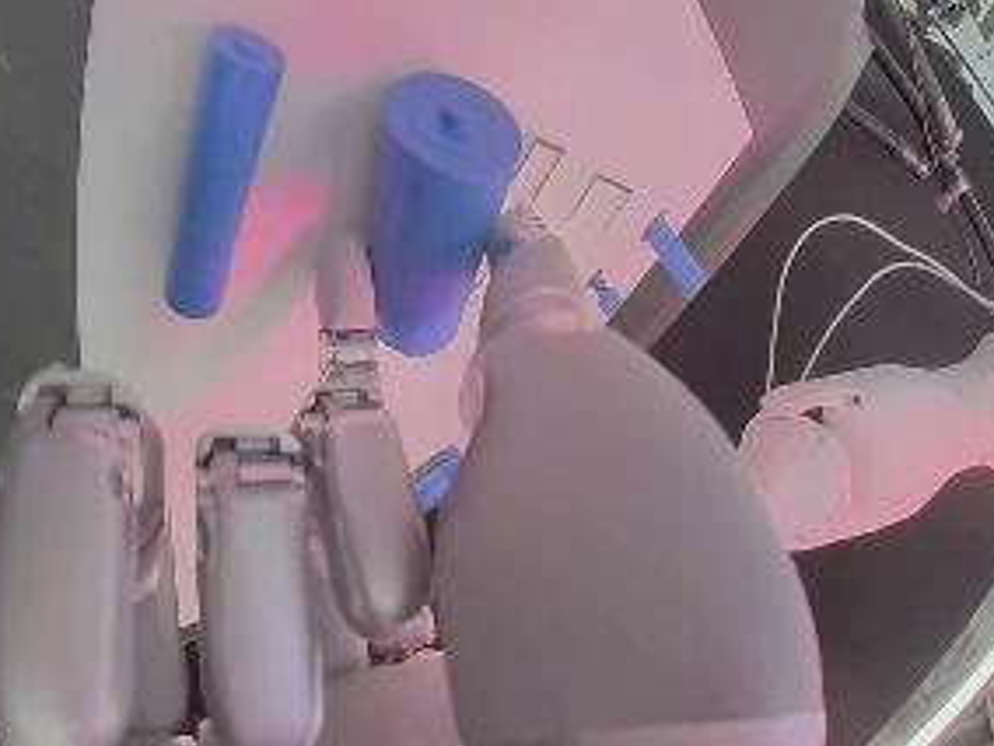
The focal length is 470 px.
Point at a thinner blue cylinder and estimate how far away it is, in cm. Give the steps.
Pixel: (222, 169)
Edge pixels: (197, 315), (249, 32)
Size in the image = sqrt((249 - 197)^2 + (315 - 32)^2) = 288 px
Real size: about 4.9 cm
Distance from the camera = focal length * real size / size in the image = 470 * 4.9 / 288 = 8.0 cm
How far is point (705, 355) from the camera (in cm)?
69.6
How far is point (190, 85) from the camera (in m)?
0.077
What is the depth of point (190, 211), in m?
0.083
